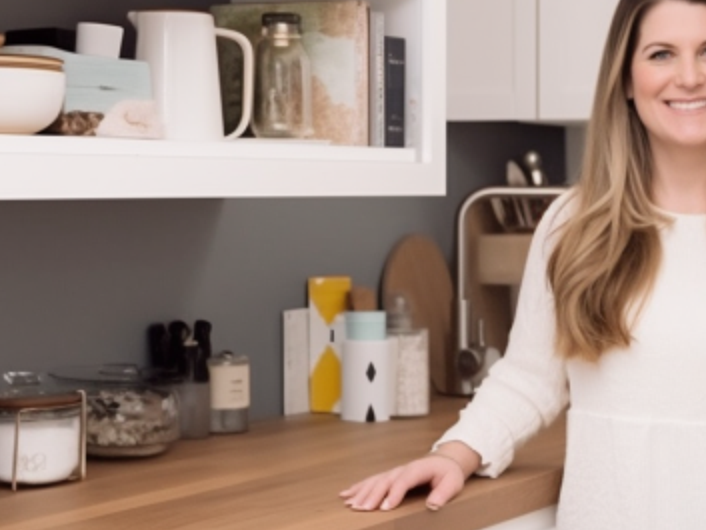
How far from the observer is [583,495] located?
245 centimetres

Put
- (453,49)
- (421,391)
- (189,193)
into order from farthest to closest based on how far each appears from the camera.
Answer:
(453,49) > (421,391) > (189,193)

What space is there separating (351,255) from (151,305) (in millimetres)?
607

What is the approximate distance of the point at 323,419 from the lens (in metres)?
3.09

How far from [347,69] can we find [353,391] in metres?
0.64

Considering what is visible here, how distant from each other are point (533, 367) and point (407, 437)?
0.40m

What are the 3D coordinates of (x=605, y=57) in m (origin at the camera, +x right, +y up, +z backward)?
(0.36, 0.30, -2.49)

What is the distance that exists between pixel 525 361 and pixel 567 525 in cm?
25

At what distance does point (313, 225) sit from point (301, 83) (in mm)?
592

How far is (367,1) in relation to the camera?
2.79 metres

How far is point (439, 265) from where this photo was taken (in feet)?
11.7

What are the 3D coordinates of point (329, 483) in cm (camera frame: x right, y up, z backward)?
(-3, -30, -244)

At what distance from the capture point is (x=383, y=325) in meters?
3.08

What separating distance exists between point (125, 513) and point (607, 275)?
72 cm

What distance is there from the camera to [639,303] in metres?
2.38

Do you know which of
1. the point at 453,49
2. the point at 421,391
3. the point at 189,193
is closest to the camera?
the point at 189,193

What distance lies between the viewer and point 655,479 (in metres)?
2.36

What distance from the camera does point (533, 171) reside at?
3769 millimetres

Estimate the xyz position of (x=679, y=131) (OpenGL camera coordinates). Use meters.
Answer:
(0.45, 0.19, -2.38)

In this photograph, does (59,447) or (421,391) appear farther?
(421,391)

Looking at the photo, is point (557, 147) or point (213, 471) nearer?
point (213, 471)

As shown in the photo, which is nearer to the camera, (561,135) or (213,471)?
(213,471)

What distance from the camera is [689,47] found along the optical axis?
7.78 feet
